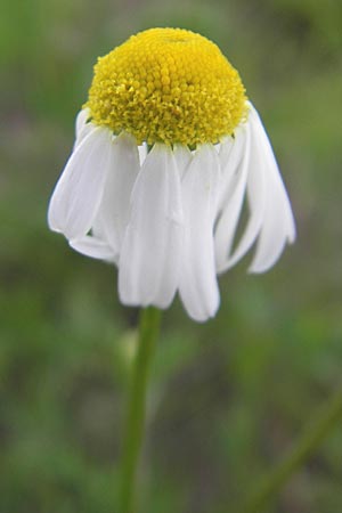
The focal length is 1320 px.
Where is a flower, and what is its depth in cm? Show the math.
Position in the image: (171, 172)
Edge pixels: (153, 29), (194, 318)
Size in the image = sqrt((194 - 153)**2 + (318 - 29)**2) = 292 px
Physical size ~ 1.5 cm
Depth = focal length * physical size / size in the image = 1320 * 1.5 / 292 = 6.8 cm
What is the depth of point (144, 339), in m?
0.074
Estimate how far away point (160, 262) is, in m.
0.068
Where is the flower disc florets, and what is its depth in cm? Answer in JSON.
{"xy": [168, 89], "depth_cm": 6.8}
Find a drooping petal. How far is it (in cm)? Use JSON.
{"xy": [200, 236], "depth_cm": 7.0}
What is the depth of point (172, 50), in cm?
6.9
